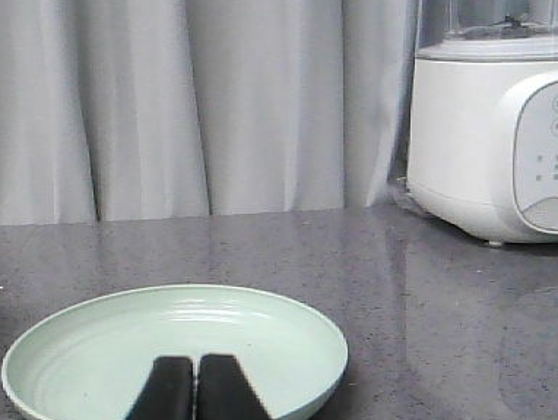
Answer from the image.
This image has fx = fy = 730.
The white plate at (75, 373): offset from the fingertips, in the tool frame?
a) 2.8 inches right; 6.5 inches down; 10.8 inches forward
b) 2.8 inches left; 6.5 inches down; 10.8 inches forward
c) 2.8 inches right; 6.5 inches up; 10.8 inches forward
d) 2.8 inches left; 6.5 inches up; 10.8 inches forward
b
